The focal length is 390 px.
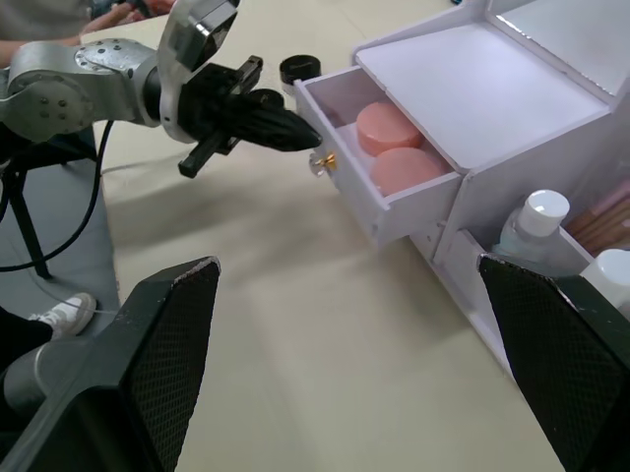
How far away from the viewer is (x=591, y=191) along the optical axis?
0.297 m

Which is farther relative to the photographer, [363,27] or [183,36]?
[363,27]

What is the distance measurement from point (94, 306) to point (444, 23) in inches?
46.11

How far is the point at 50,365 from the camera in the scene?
40.2 cm

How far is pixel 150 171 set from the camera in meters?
0.411

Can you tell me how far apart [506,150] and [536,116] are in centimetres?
4.3

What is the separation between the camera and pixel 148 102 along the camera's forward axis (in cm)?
30.8

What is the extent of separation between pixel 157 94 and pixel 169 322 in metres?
0.284

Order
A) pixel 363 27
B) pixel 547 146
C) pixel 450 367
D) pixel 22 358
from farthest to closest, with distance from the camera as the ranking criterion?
pixel 363 27 → pixel 22 358 → pixel 450 367 → pixel 547 146

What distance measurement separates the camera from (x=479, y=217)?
0.279m

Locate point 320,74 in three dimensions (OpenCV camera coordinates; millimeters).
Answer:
(4, -201, 483)

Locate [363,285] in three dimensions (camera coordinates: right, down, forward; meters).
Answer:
(0.040, 0.043, 0.328)

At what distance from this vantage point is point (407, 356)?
29.2cm

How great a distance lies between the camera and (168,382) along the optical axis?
0.068m

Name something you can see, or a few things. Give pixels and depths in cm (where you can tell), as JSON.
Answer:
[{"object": "drawer", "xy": [383, 188]}, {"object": "compact", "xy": [300, 69], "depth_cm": 46.9}]

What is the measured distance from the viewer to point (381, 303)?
1.044 feet

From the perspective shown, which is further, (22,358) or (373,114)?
(22,358)

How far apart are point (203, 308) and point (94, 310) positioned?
1.224 m
